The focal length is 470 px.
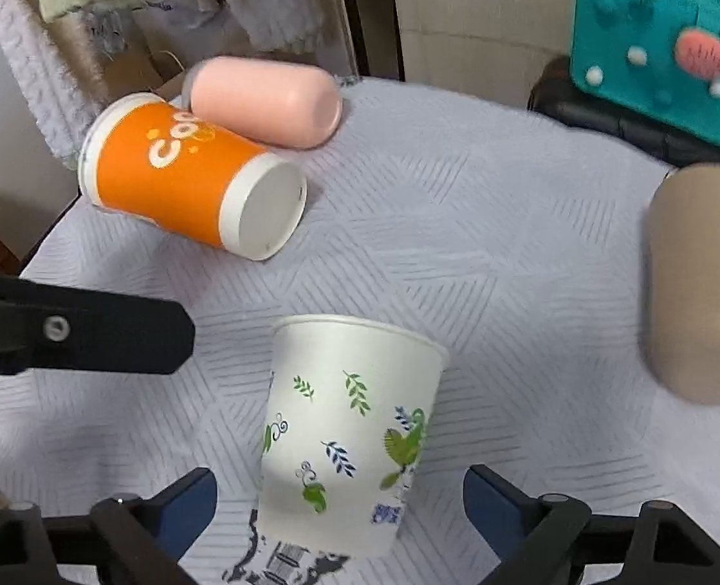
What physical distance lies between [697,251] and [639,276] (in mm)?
65

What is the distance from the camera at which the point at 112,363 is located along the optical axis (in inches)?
3.90

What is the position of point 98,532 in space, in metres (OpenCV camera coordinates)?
(-0.049, 0.043, 0.071)

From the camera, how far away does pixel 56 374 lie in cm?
25.1

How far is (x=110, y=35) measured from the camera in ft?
3.670

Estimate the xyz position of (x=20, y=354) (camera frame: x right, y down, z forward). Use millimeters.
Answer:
(-69, 10, 79)

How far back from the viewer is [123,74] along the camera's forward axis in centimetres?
113.9

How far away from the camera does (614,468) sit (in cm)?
18.5

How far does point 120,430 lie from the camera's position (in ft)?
0.734

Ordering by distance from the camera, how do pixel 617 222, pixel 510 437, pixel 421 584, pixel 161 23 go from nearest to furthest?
1. pixel 421 584
2. pixel 510 437
3. pixel 617 222
4. pixel 161 23

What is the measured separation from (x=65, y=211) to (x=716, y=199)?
1.619 metres

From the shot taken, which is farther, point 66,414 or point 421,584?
point 66,414

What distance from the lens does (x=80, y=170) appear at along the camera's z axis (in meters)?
0.271

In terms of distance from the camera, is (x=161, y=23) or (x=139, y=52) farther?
(x=139, y=52)

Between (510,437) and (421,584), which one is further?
(510,437)

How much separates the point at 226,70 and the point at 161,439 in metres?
0.256

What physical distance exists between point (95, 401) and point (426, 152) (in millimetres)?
259

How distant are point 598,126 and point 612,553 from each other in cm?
67.3

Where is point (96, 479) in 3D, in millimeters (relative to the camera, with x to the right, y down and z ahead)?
(-137, 93, 208)

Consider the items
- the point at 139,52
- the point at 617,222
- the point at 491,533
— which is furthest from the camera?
the point at 139,52

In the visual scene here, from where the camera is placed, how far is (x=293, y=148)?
13.03 inches

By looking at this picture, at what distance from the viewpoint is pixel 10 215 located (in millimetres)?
1147

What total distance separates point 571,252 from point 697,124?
509mm
